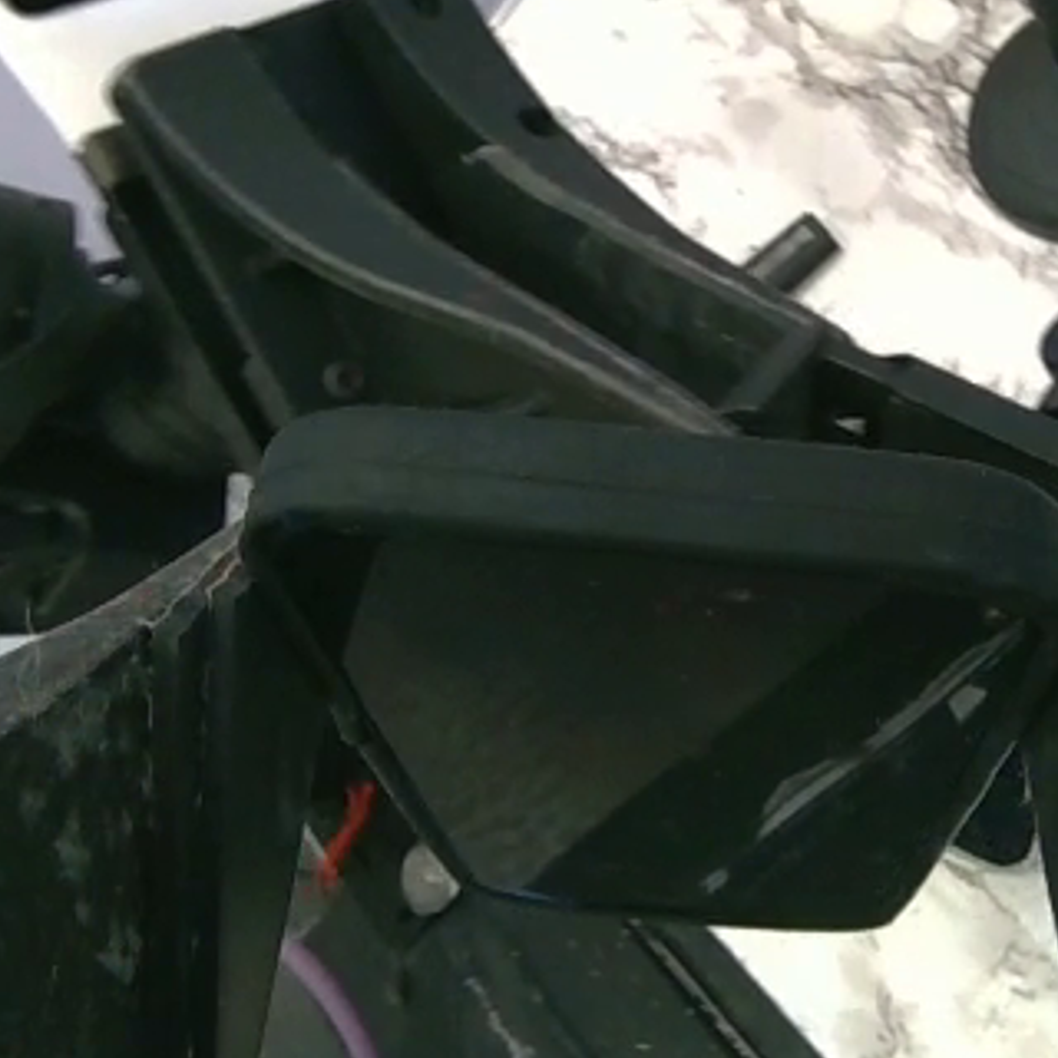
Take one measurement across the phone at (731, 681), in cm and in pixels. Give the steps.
Actual size ~ 7.0 cm
Opposite edges: (302, 637), (1029, 712)
Apparent size = sqrt((1029 - 302)**2 + (712 - 637)**2) = 731 px
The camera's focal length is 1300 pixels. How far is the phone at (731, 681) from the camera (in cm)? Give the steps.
Distance from the camera = focal length * actual size / apparent size = 1300 * 7.0 / 731 = 12.4 cm
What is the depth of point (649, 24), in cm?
67.3
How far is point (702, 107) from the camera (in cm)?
63.1
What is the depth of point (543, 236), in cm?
22.2
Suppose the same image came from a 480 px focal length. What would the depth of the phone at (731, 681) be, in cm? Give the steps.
Distance from the camera = focal length * actual size / apparent size = 480 * 7.0 / 731 = 4.6 cm
